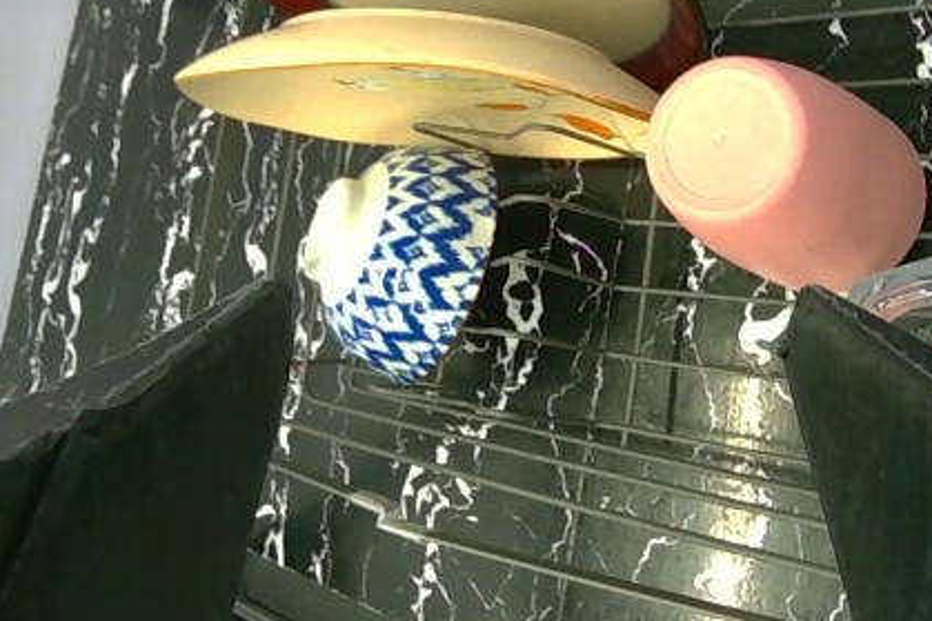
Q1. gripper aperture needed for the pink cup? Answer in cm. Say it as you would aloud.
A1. seven centimetres

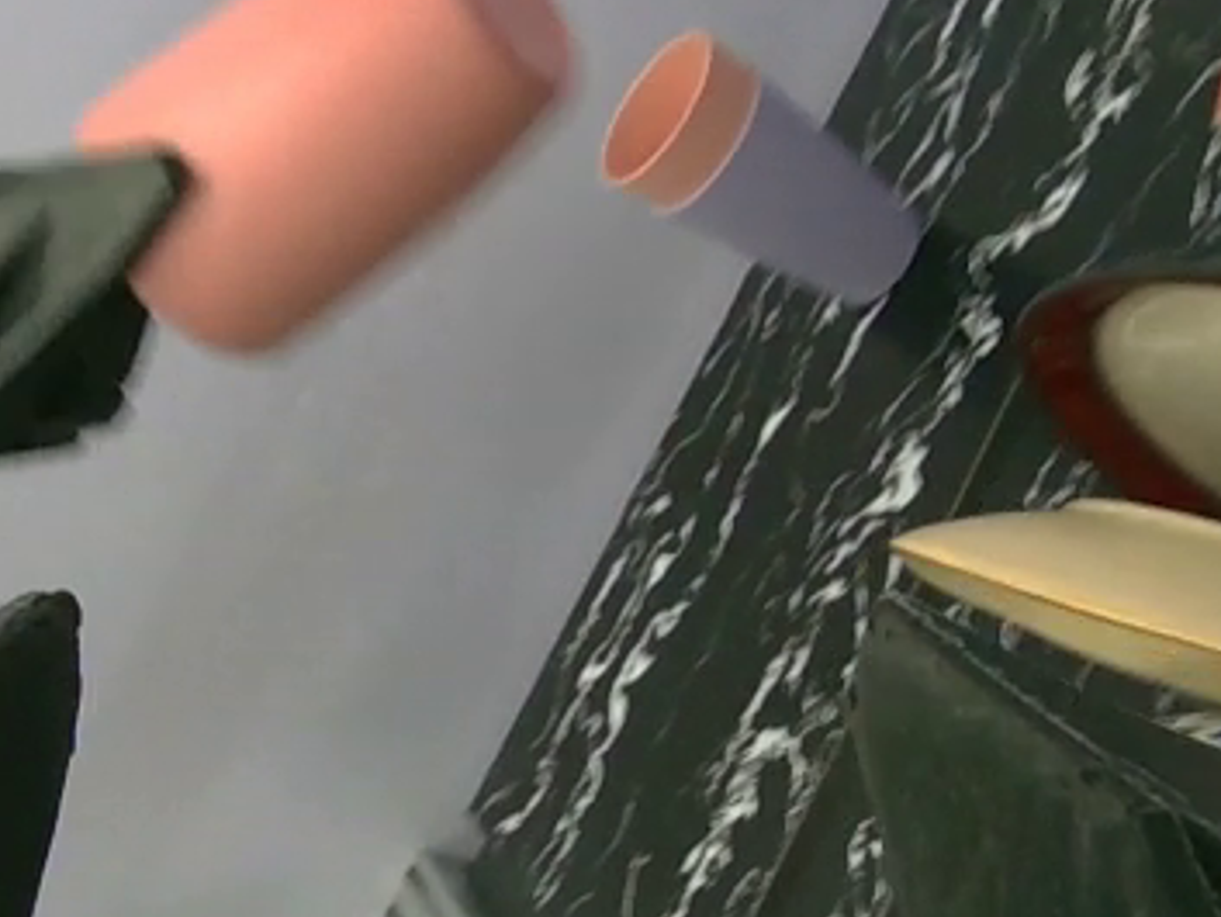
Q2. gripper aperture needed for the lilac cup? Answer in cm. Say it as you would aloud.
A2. seven centimetres

